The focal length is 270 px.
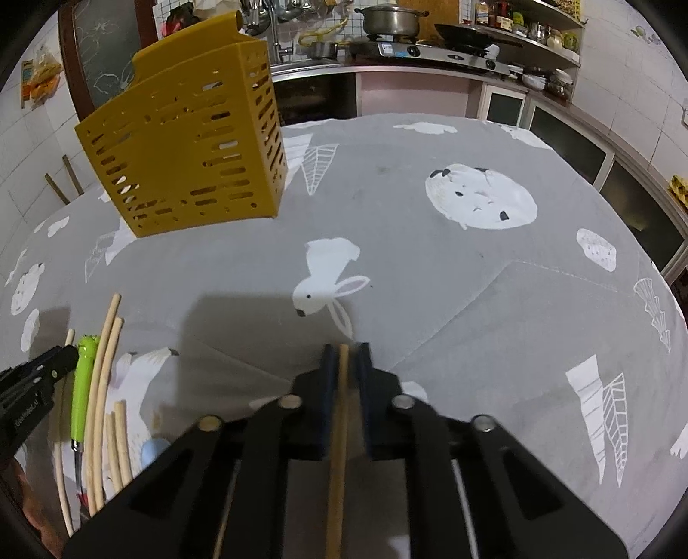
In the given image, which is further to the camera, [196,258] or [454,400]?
[196,258]

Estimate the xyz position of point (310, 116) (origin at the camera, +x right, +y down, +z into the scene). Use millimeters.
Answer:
(-133, -639, 872)

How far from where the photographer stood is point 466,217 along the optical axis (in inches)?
7.03

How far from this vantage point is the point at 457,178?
0.686ft

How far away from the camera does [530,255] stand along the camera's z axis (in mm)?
156

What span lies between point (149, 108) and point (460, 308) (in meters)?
0.228

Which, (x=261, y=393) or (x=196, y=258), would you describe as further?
(x=196, y=258)

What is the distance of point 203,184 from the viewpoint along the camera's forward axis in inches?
6.37

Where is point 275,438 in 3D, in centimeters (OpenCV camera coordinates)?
(-1.9, 4.2, 6.1)

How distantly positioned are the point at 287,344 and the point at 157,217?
163mm

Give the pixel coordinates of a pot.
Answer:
[389,20]

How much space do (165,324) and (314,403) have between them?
0.117 m

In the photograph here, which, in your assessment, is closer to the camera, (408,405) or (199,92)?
(408,405)

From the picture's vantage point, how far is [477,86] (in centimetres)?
81.2

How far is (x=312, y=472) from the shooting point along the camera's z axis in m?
0.092

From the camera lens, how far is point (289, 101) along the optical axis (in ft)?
2.574

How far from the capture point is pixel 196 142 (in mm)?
134

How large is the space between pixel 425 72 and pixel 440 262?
98.0cm
